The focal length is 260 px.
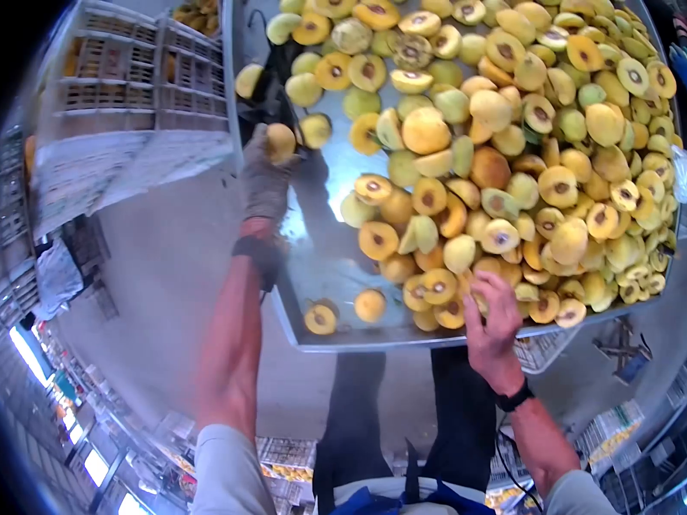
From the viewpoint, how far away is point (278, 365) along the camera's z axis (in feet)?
5.216

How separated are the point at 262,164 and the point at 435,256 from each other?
333 mm

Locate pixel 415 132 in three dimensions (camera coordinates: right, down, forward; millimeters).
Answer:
(104, -193, 360)

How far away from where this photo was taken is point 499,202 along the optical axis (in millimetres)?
356

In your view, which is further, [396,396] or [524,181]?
[396,396]

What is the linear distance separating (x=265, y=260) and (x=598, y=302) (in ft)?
2.241

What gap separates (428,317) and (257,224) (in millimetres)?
378

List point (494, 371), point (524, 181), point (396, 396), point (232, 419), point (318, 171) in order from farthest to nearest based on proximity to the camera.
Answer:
point (396, 396), point (318, 171), point (524, 181), point (494, 371), point (232, 419)

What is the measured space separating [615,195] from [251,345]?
626 mm

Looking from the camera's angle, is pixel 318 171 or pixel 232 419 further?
pixel 318 171

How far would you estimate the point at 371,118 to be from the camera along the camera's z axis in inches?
15.44

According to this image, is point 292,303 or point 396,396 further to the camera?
point 396,396

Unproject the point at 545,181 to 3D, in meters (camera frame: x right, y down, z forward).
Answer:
(0.330, -0.131, 0.330)

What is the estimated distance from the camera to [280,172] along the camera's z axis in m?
0.375

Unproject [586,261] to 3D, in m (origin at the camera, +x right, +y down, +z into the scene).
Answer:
(0.478, 0.003, 0.355)

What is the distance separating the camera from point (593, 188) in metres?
0.302

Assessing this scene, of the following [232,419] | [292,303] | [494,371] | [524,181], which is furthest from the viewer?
[292,303]

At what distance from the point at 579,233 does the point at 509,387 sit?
275 mm

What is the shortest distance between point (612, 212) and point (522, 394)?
35.3 centimetres

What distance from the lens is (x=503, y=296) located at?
29.5cm

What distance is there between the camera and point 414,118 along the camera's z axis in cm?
36.1

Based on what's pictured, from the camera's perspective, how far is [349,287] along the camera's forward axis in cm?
57.5

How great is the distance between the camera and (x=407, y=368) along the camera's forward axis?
1.273m
